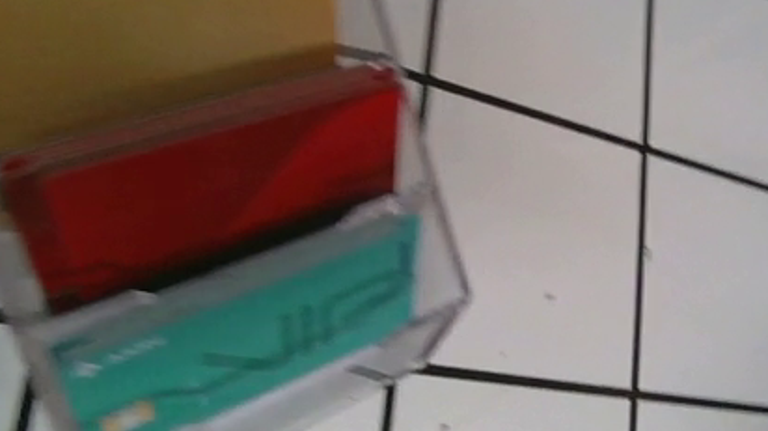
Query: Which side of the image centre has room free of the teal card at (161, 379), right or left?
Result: Right.
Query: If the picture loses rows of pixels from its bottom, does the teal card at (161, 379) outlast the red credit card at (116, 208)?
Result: No.
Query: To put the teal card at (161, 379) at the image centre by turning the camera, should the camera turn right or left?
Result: Left.
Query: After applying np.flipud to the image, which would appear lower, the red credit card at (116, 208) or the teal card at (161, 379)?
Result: The red credit card.
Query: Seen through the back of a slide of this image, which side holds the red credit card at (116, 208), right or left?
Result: Right.
